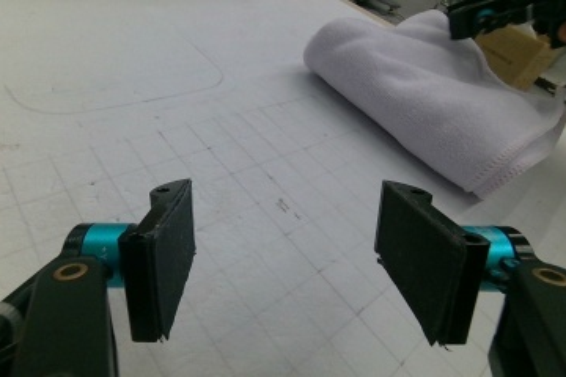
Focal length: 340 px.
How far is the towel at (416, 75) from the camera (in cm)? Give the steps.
Physical size ≈ 16.8 cm
Edge pixels: (337, 19), (537, 161)
Apparent size = √((537 − 337)² + (161 − 19)²) = 245 px
Depth = focal length × physical size ÷ apparent size = 340 × 16.8 ÷ 245 = 23.3 cm
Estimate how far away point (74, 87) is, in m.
0.211
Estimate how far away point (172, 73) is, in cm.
25.1
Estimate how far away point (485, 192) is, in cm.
21.7
